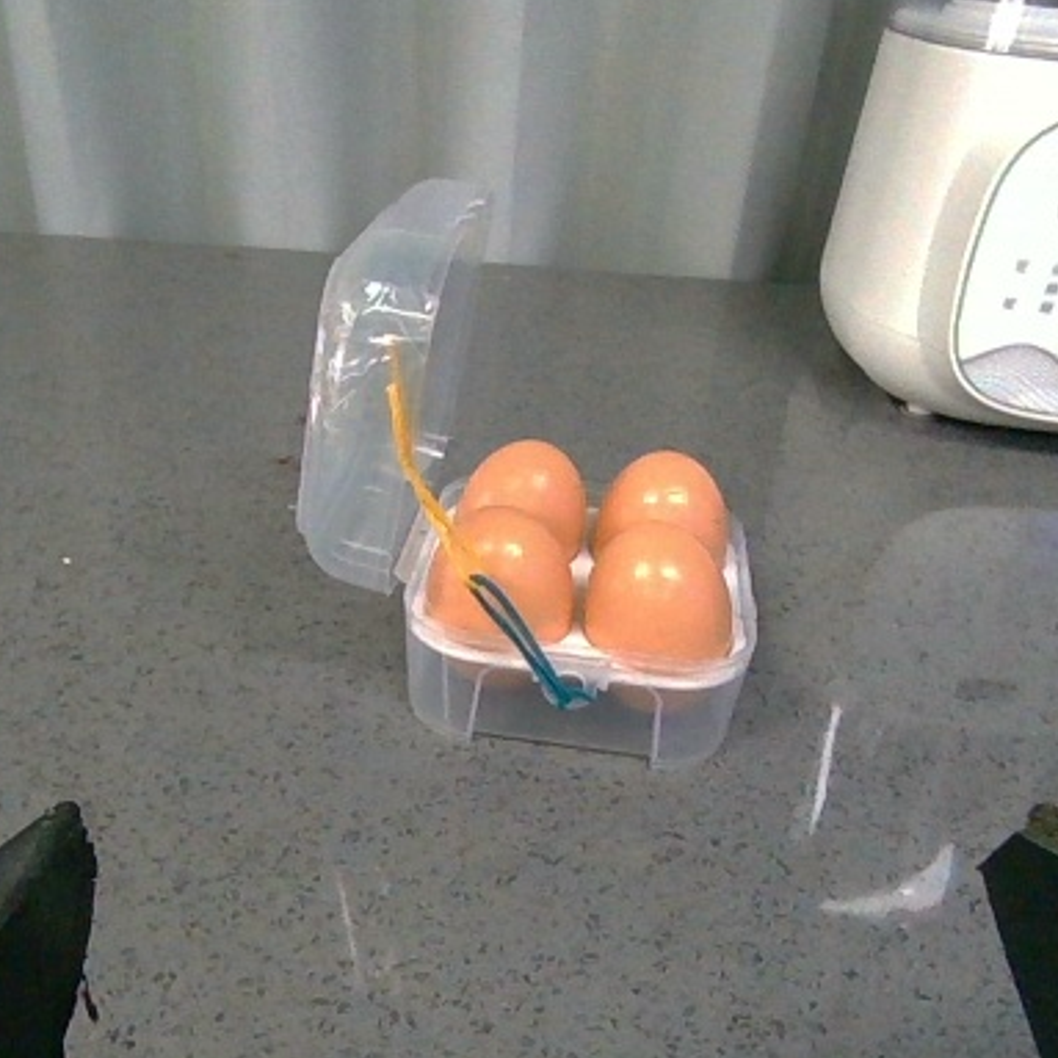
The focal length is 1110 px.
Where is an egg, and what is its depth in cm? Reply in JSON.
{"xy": [661, 487], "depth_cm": 32.9}
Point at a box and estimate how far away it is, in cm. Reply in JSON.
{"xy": [399, 291], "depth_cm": 25.7}
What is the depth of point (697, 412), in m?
0.53
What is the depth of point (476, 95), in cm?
69.4
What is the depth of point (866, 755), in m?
0.32
